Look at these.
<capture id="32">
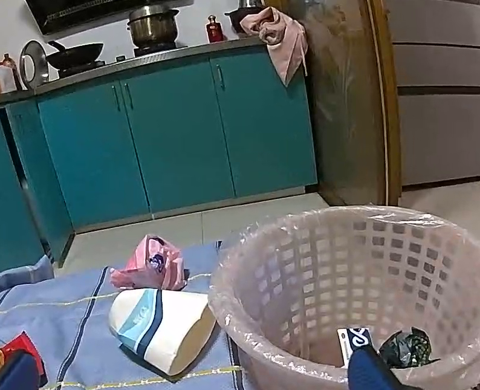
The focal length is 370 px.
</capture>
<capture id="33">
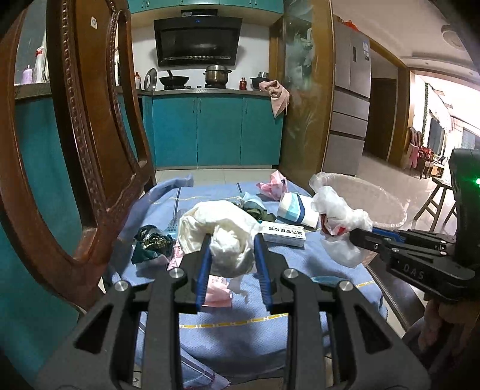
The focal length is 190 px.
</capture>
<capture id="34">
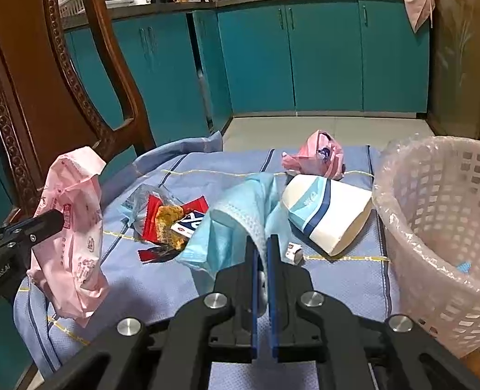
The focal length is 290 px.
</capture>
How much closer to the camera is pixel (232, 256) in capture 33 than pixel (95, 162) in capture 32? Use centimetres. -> 156
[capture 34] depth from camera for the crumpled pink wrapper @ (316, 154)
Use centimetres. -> 34
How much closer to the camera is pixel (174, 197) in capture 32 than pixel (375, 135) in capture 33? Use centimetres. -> 138
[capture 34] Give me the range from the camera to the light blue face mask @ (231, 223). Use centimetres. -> 13
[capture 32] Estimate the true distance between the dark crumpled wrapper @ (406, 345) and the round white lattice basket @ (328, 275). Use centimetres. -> 14
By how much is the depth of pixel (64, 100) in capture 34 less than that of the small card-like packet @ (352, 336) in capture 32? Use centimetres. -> 7
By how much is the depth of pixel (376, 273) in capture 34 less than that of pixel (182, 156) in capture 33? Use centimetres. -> 147
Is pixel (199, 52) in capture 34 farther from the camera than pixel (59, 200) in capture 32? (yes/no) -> No
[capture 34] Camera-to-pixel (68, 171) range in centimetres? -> 19
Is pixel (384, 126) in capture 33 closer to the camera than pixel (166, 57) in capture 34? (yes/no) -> No
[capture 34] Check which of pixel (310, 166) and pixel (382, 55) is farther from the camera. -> pixel (382, 55)
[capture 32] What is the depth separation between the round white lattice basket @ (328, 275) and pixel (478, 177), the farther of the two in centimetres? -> 132
